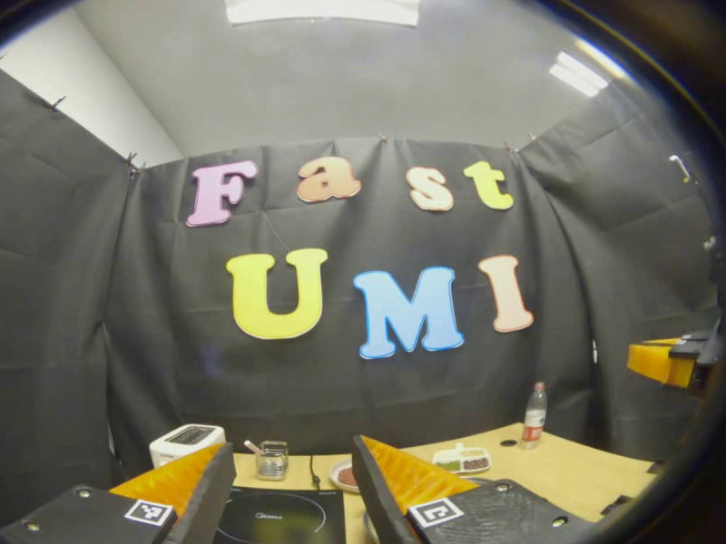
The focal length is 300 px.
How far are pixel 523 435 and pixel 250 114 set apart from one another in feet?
9.714

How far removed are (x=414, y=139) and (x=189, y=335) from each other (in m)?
1.409

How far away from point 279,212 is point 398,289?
0.560 meters

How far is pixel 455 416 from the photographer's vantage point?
0.886 meters

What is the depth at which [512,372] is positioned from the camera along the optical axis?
0.951 metres

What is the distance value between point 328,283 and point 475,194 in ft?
2.615

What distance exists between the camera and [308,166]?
46.76 inches

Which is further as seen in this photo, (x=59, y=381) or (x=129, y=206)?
(x=129, y=206)

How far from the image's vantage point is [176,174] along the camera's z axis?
3.589 feet

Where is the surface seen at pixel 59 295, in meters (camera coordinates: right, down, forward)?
(-1.004, 0.053, 0.569)

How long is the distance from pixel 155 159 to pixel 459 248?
2.373 meters

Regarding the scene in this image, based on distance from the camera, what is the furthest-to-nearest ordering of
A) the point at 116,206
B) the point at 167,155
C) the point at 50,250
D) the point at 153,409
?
the point at 167,155
the point at 116,206
the point at 153,409
the point at 50,250

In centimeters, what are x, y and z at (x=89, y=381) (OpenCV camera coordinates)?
(-92.3, 41.6, 59.2)

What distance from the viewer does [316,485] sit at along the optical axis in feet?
1.838

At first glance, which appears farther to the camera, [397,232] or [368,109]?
[368,109]

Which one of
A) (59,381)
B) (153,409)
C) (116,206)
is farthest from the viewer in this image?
(116,206)

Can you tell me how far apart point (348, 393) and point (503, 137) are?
2.853 meters

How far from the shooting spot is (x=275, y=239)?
3.389 ft

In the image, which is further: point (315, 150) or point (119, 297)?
point (315, 150)

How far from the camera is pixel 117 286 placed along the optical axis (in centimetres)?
84.1

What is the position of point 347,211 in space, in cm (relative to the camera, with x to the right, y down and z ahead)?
(-5.4, -26.6, 110.5)

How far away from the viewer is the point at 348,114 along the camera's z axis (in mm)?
2228

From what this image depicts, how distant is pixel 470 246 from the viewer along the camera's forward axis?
1105mm
